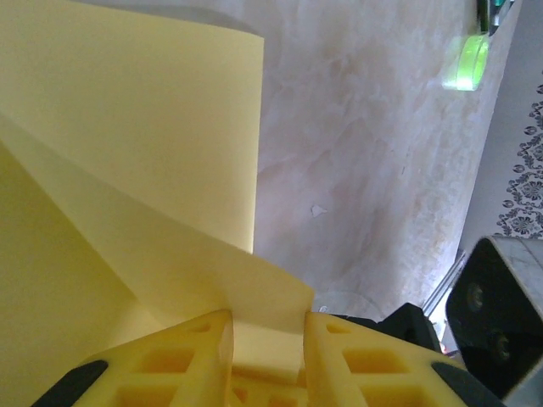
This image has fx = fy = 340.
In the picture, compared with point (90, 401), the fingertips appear higher.
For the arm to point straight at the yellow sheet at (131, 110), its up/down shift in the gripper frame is 5.7 centimetres up.
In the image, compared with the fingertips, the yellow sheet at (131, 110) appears higher.
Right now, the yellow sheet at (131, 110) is 6.9 centimetres from the gripper tips.
